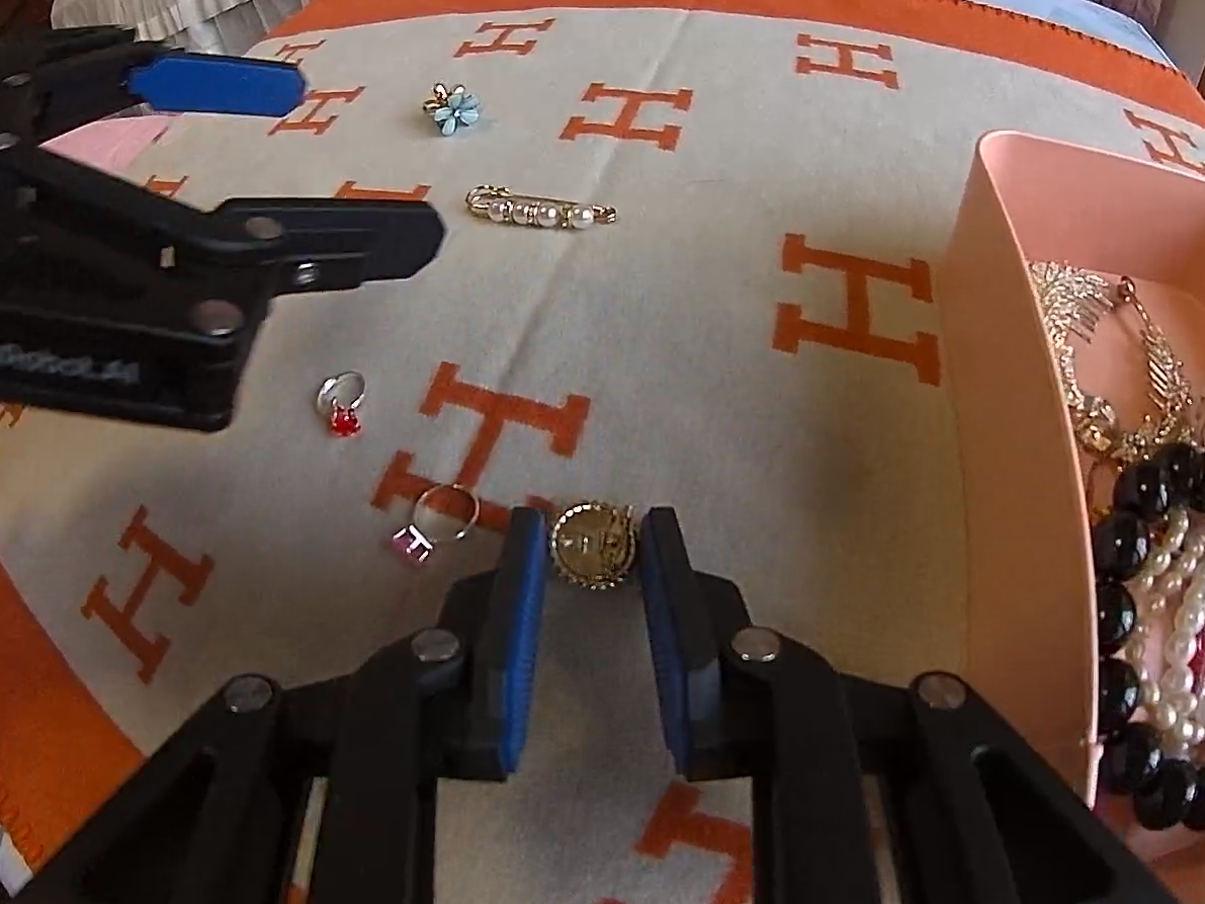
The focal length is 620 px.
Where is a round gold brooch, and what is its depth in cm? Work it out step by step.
Location: (590, 544)
Endpoints: (593, 500), (593, 589)
Apparent span = 589 - 500 = 89 px
Physical span ≈ 1.9 cm
Distance from the camera = focal length * physical span / apparent span = 620 * 1.9 / 89 = 13.2 cm
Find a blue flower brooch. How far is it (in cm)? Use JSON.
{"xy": [449, 111], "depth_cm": 23.3}
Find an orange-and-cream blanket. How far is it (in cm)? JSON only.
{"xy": [740, 151], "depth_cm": 20.5}
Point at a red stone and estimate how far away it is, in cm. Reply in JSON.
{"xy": [343, 399], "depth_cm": 16.7}
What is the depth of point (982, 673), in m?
0.093
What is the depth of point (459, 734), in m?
0.066
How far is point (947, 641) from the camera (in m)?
0.105
